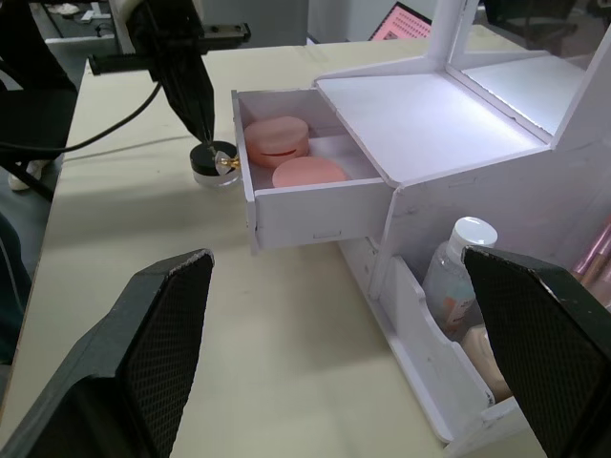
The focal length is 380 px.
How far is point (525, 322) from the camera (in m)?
0.07
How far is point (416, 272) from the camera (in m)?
0.27
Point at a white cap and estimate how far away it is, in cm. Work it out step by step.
Pixel: (472, 231)
Endpoints: (446, 249), (490, 225)
Apparent size = √((490 − 446)² + (249 − 225)²) = 50 px
Actual size ≈ 2.6 cm
Depth = focal length × actual size / apparent size = 380 × 2.6 / 50 = 19.8 cm
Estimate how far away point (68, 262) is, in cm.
31.7
